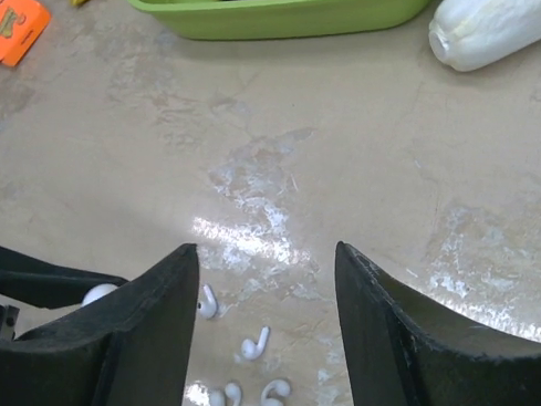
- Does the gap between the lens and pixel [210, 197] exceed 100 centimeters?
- No.
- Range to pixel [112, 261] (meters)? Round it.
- 0.45 meters.
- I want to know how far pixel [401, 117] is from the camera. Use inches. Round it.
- 16 inches.
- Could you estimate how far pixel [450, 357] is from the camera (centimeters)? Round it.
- 5 centimeters.
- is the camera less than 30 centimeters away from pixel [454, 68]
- No.
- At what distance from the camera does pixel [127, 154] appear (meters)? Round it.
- 0.49 meters.
